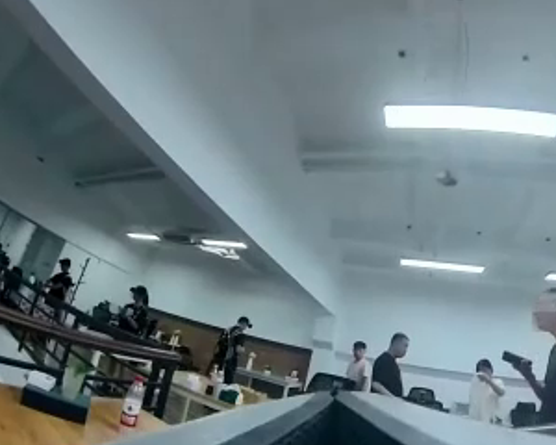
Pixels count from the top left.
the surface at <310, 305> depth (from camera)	216.5 inches
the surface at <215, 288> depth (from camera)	256.7 inches
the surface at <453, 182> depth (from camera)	82.9 inches
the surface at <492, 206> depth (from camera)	119.5 inches
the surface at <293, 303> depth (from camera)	222.6 inches
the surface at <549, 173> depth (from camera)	83.2 inches
